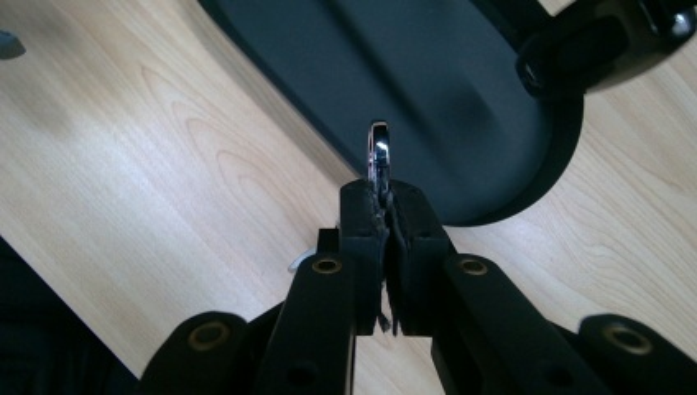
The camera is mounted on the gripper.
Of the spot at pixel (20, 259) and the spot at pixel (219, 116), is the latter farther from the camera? nope
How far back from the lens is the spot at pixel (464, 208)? In this image, the depth of the spot at pixel (464, 208) is roughly 0.242 m.
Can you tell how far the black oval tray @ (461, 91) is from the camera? The black oval tray @ (461, 91) has a depth from the camera of 0.244 m.
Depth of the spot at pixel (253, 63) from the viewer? From where the picture was taken, the spot at pixel (253, 63) is about 0.238 m away.
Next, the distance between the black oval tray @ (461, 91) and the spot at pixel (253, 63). From the black oval tray @ (461, 91) to the spot at pixel (253, 63) it is 0.141 m.
